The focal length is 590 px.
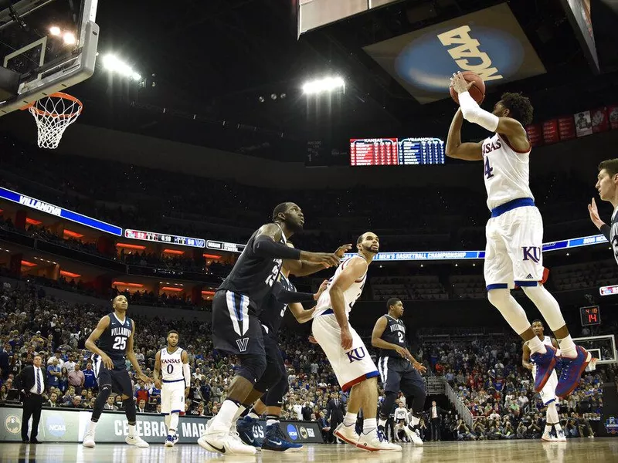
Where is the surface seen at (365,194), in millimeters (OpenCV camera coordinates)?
(3522, -2356, 37219)

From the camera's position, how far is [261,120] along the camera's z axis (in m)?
35.2

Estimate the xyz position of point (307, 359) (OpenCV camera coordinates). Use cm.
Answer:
(-5, 602, 2769)

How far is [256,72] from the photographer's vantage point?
28031 millimetres

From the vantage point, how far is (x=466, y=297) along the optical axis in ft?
107

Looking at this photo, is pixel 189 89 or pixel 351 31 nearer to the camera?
pixel 351 31

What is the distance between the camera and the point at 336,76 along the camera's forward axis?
1101 inches

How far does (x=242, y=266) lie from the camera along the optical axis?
5.21m

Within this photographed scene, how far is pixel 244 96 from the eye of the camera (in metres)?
31.7

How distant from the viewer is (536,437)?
1808cm

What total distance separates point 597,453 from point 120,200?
31.6 m

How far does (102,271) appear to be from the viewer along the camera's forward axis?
105ft

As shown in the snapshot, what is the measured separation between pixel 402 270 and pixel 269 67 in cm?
1524

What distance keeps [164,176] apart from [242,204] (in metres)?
4.88

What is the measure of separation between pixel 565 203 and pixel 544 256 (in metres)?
3.19

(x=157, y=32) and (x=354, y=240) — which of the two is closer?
(x=157, y=32)

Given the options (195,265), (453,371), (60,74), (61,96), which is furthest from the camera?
(195,265)

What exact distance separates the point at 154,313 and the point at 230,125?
11194mm

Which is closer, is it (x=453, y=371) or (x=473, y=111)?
(x=473, y=111)

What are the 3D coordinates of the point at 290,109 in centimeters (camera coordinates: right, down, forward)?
(-102, -682, 3316)

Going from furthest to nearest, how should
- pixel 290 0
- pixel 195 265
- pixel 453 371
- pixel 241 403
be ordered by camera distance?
pixel 195 265 → pixel 453 371 → pixel 290 0 → pixel 241 403

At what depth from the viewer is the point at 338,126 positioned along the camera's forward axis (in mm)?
33531

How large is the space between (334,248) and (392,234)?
389 cm
